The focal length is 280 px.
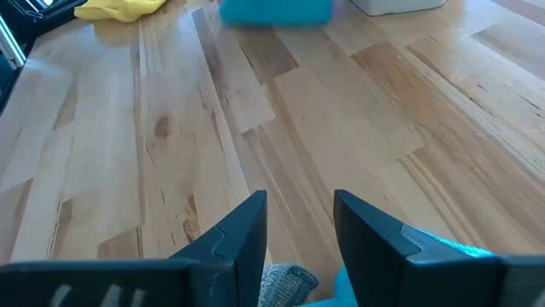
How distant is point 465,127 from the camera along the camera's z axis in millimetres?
187

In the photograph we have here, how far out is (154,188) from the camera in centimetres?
23.8

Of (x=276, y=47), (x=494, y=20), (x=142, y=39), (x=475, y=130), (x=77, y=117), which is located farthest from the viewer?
(x=142, y=39)

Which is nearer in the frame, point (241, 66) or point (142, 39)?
point (241, 66)

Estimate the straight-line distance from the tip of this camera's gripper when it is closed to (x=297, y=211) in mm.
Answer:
82

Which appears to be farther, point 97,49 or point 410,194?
point 97,49

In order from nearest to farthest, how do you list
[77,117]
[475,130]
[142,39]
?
1. [475,130]
2. [77,117]
3. [142,39]

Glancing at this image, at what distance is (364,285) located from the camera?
0.259 ft

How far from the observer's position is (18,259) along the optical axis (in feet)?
0.775

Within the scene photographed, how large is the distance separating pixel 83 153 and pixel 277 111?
0.711 ft

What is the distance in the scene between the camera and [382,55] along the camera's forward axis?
24.9 cm

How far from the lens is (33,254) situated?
235mm

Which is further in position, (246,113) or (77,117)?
(77,117)

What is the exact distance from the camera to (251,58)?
0.304 meters

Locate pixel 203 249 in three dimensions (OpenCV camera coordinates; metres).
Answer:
(-0.016, 0.021, 0.062)

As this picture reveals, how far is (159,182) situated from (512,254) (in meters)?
0.245

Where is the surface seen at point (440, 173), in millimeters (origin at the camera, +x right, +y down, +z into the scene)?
(104, 12, 175)

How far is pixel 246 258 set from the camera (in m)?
0.067

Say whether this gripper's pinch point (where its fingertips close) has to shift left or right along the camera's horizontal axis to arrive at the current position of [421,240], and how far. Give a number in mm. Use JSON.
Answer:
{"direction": "right", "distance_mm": 24}

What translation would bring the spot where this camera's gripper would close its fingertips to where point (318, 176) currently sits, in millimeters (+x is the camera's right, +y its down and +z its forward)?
(19, -2, 90)

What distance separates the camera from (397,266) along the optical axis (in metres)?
0.061

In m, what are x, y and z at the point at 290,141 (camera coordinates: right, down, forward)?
(0.011, -0.010, 0.224)

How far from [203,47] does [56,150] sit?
8.17 inches

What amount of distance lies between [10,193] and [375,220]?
0.378 metres

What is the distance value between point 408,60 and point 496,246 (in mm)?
158

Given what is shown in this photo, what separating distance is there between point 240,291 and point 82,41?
564mm

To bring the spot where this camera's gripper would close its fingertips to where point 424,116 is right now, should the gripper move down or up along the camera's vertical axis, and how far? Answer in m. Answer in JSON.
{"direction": "up", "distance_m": 0.046}
